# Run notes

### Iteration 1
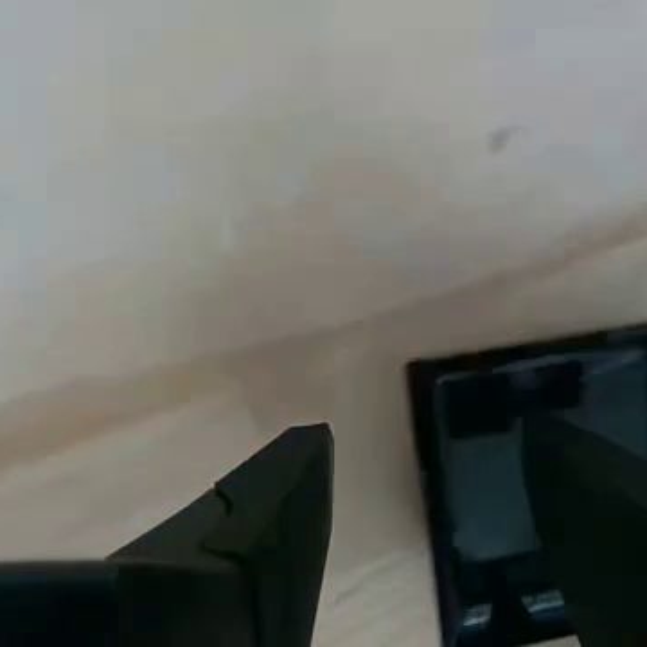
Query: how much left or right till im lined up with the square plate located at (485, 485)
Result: right by 14 mm
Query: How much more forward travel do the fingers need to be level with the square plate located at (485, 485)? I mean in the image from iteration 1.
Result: 6 mm

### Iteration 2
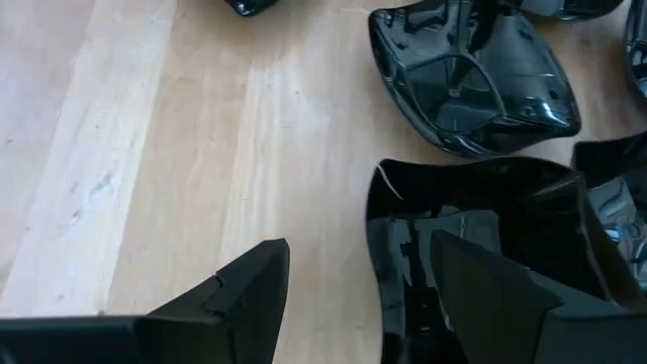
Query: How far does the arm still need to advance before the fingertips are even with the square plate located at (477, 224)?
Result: 43 mm

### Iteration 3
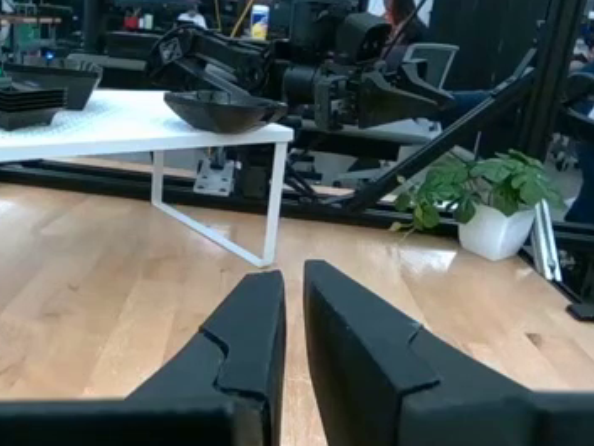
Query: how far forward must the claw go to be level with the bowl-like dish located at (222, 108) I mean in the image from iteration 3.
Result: 394 mm
